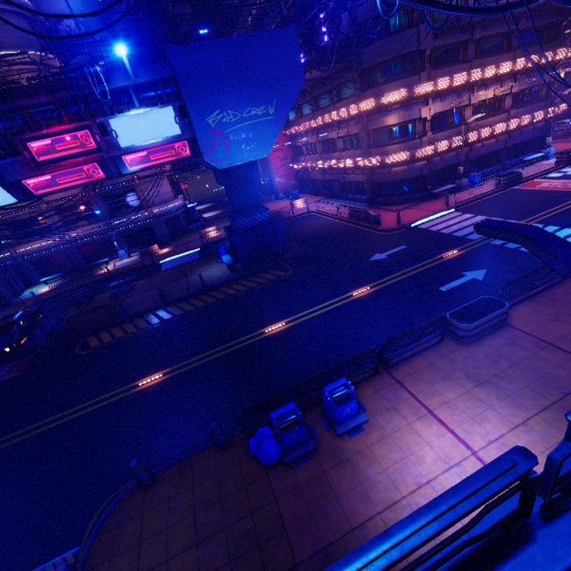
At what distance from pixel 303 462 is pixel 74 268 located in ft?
125

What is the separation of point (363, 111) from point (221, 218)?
24737mm

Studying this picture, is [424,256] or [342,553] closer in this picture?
[342,553]

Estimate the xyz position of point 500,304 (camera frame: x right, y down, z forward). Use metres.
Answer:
(7.99, 0.71, 10.59)

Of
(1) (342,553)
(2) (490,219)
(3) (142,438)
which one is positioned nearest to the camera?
(2) (490,219)

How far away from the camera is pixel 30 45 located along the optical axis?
29828 millimetres

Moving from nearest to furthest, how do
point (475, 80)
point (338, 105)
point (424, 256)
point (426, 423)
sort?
point (426, 423)
point (424, 256)
point (475, 80)
point (338, 105)

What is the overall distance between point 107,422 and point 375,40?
1231 inches

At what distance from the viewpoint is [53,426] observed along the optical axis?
11.9 meters

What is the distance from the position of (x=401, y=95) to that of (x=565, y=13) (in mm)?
17852

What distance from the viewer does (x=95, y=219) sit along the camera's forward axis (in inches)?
1330

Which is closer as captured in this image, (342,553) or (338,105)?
(342,553)

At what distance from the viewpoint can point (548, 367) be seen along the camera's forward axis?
8.78m

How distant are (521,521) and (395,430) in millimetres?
6682

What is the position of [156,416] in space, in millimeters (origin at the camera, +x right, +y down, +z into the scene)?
(-4999, 5068, 11070)

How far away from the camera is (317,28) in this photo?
1958 cm

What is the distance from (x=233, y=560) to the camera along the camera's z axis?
21.0ft

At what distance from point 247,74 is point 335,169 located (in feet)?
67.1

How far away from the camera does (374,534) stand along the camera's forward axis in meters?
6.23

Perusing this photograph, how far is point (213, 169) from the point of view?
70.9ft

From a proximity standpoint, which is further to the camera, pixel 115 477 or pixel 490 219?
pixel 115 477

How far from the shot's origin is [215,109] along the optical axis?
16188 millimetres

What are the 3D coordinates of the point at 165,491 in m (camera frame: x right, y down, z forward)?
(-3.43, 5.89, 8.17)
